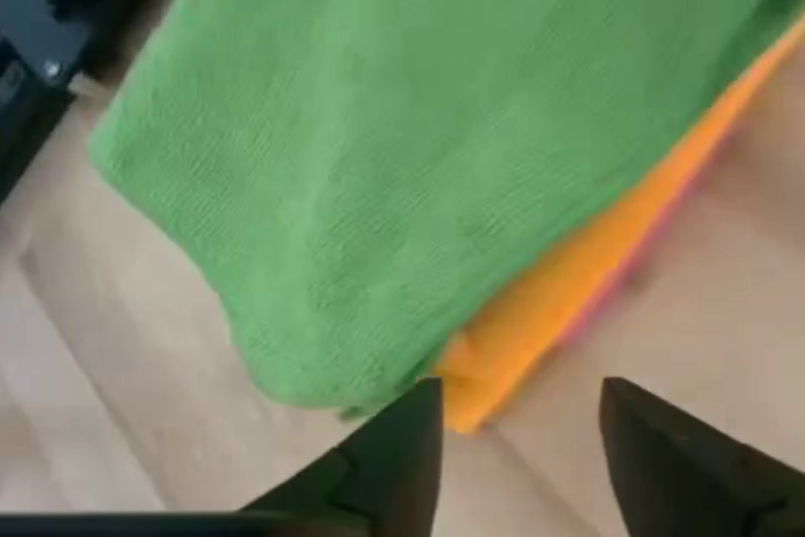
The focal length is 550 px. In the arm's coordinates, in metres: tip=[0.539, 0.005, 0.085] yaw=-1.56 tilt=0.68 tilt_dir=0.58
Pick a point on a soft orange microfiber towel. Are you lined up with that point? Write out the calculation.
Soft orange microfiber towel: at (522, 321)
Where the gripper would land, going straight down: (615, 406)
Error right in the picture ~ -0.024 m
Error up in the picture ~ 0.027 m
Picture right, in the arm's axes = (cos(yaw), sin(yaw)) = (cos(-1.56), sin(-1.56)) = (0.011, -1.000)
Picture up, in the arm's axes = (-sin(yaw), cos(yaw)) = (1.000, 0.011)
Move = error right * picture right + error up * picture up = -0.024 * (0.011, -1.000) + 0.027 * (1.000, 0.011) = (0.027, 0.024) m
Goal = tip + move = (0.539, 0.005) + (0.027, 0.024) = (0.566, 0.029) m
Distance to move = sqrt(0.027**2 + 0.024**2) = 0.036 m
Lined up (within 0.02 m)? 0.036 >= 0.02, so no
